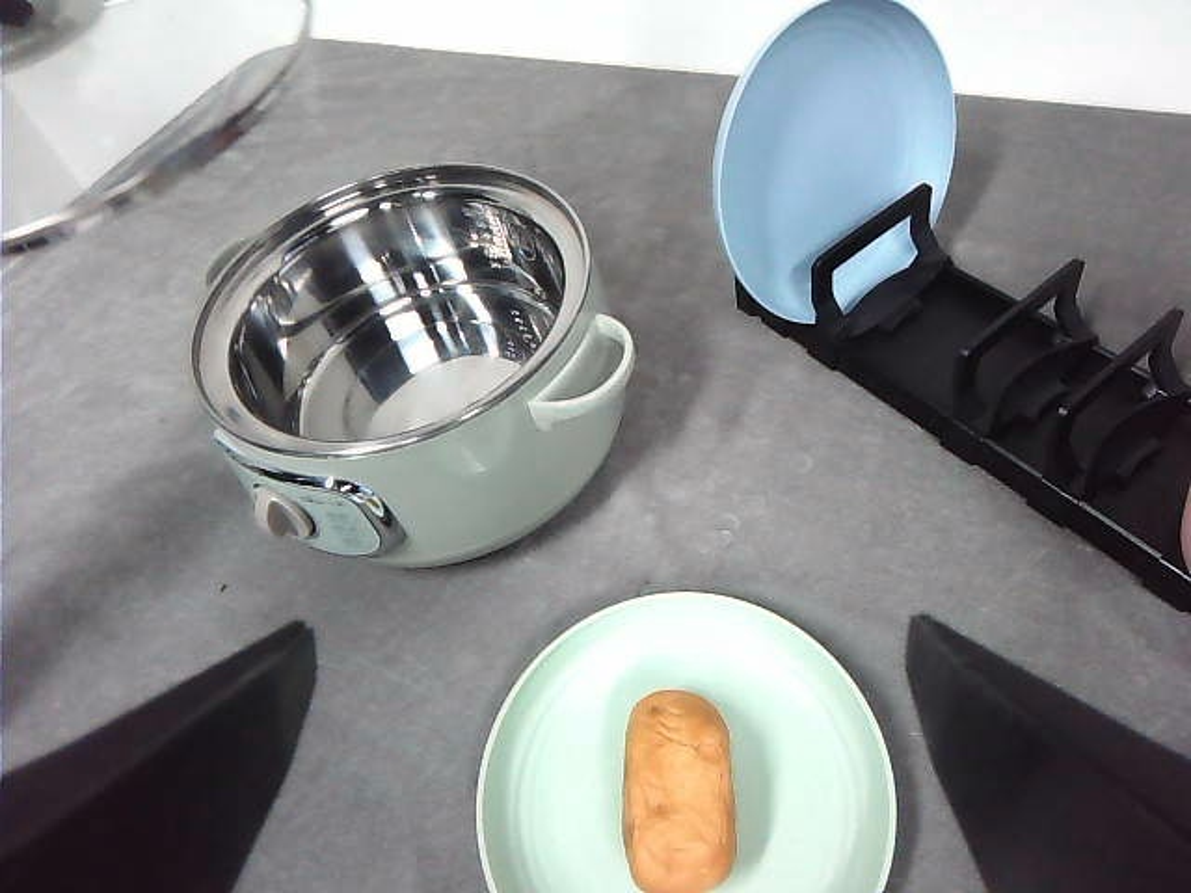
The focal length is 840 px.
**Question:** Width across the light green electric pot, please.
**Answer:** About 22.0 cm

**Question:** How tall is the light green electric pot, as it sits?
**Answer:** About 13.7 cm

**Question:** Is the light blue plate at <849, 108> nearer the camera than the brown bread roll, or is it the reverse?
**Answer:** The brown bread roll

